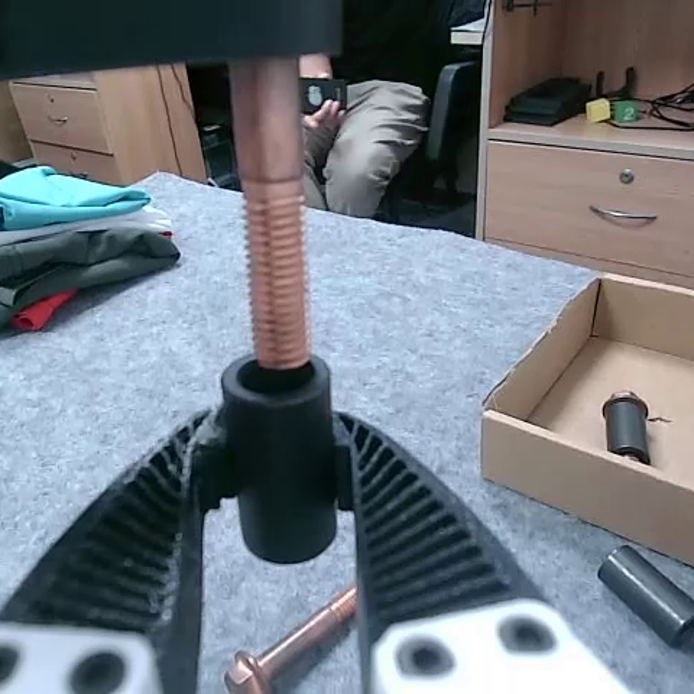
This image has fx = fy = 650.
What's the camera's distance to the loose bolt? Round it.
The distance between the lens and the loose bolt is 10 inches.
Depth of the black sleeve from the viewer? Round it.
From the viewpoint of this photo, the black sleeve is 5 inches away.
